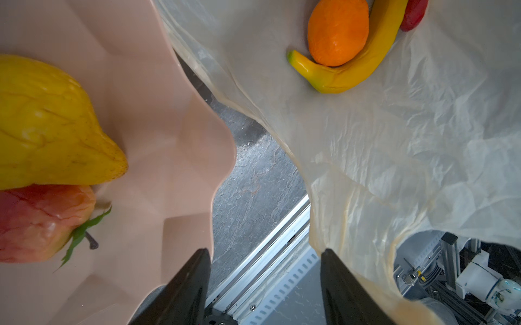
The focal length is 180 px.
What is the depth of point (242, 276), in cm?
26.3
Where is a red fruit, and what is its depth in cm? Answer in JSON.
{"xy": [413, 14], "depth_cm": 20.2}
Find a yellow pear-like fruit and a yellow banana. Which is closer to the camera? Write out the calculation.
Yellow pear-like fruit: at (51, 123), depth: about 9.1 cm
Yellow banana: at (346, 65), depth: about 19.3 cm
Depths: 9.1 < 19.3
Closer to the camera: yellow pear-like fruit
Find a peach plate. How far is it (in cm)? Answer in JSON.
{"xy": [168, 141], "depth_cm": 14.9}
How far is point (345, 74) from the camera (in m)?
0.192
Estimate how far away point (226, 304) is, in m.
0.279
